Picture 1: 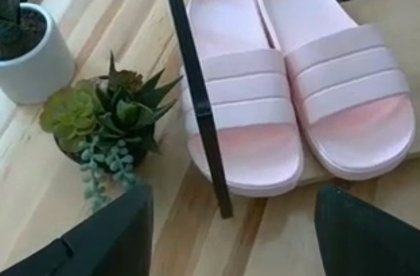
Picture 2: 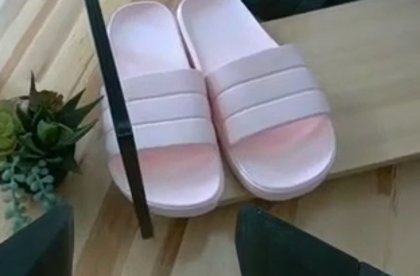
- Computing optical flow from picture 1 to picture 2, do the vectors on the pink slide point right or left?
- Left.
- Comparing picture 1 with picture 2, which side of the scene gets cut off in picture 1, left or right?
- Right.
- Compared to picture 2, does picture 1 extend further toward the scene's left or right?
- Left.
